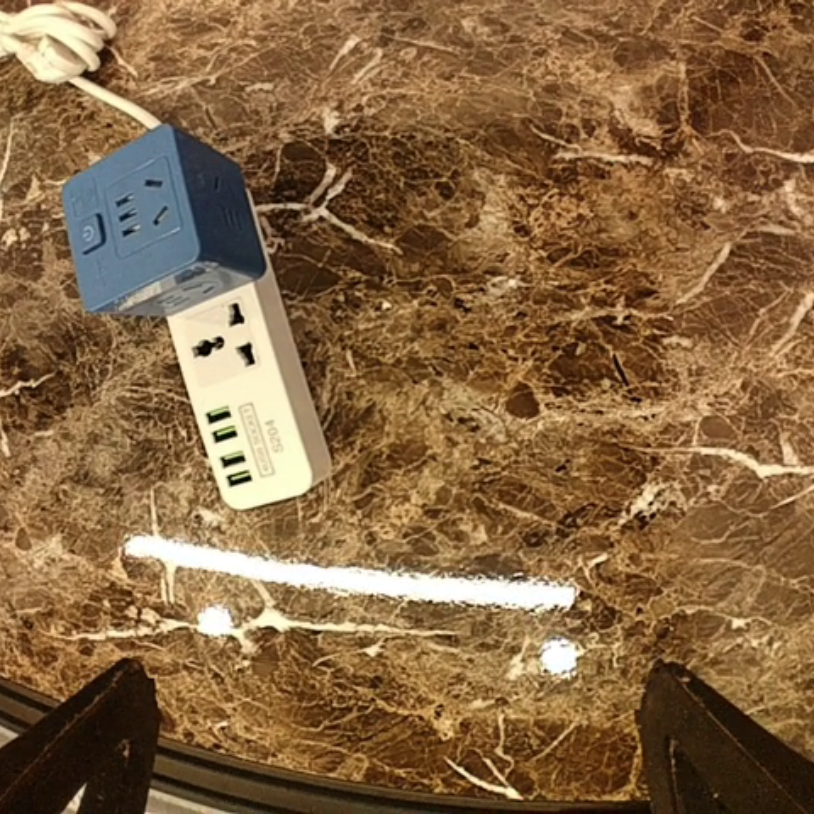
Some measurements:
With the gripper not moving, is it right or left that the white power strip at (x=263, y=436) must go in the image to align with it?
right

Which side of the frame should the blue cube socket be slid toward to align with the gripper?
right

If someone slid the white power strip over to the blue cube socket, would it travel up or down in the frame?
up

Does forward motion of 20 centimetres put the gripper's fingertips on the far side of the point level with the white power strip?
Yes

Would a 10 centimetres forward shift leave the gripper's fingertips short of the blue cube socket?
Yes

